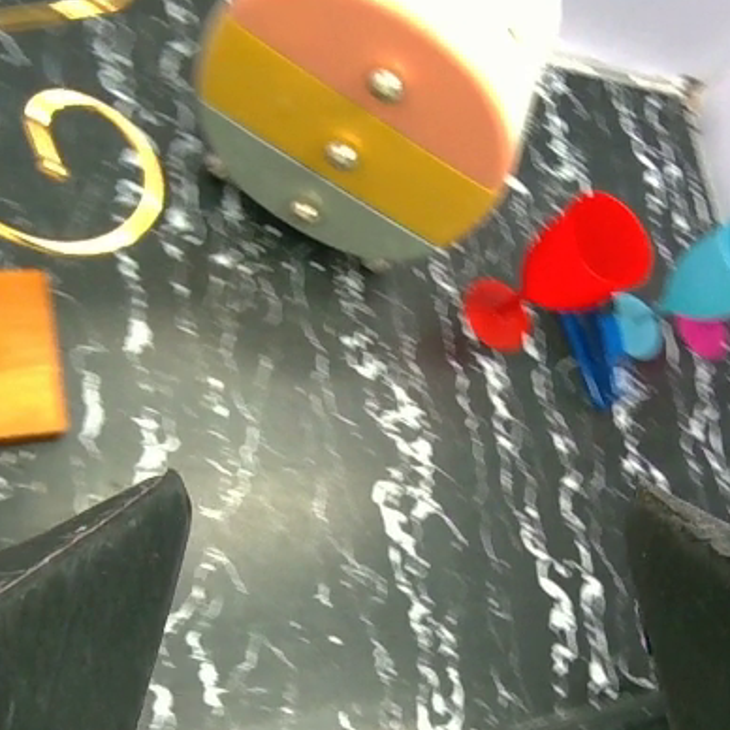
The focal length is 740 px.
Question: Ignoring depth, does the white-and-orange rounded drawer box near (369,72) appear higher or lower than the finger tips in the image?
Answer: higher

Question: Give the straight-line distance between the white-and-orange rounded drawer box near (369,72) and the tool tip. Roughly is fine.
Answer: 40 centimetres

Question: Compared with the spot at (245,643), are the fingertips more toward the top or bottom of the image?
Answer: top

